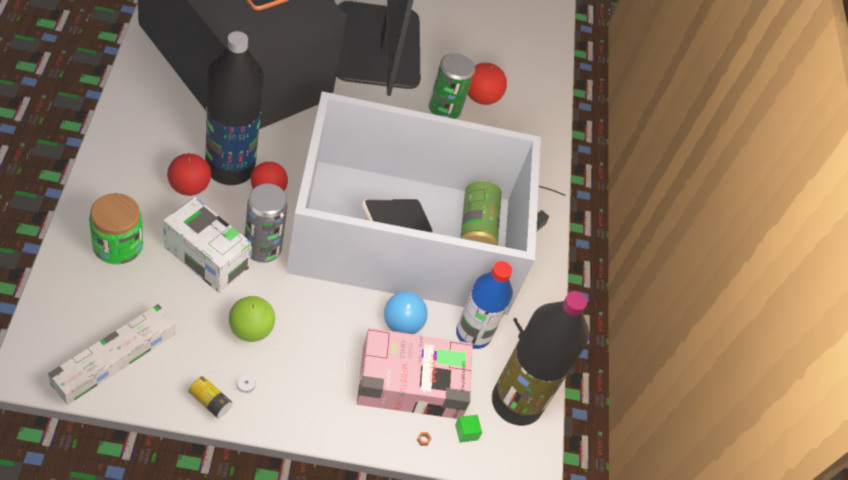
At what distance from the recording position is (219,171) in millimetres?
1790

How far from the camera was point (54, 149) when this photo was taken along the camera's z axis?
2.536m

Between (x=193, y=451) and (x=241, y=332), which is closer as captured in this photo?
(x=241, y=332)

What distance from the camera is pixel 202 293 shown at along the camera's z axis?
5.526 ft

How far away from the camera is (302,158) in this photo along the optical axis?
1.881 meters

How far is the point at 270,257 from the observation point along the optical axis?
5.660 ft

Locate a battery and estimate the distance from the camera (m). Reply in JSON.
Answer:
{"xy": [210, 397], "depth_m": 1.550}

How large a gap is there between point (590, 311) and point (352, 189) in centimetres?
92.2

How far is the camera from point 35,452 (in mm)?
2105

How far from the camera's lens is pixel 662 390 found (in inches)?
81.98

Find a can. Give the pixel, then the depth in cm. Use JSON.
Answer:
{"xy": [451, 85], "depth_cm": 191.8}

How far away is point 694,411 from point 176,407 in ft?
3.036

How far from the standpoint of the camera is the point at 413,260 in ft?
5.475

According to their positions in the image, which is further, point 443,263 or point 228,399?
point 443,263

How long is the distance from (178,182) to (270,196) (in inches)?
7.79

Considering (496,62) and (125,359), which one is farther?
(496,62)

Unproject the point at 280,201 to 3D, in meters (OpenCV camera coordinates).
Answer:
(-0.225, -0.060, 1.639)

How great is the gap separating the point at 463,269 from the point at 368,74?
53.0cm

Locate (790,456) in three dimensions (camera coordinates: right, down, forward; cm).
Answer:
(52.8, 31.2, 150.2)
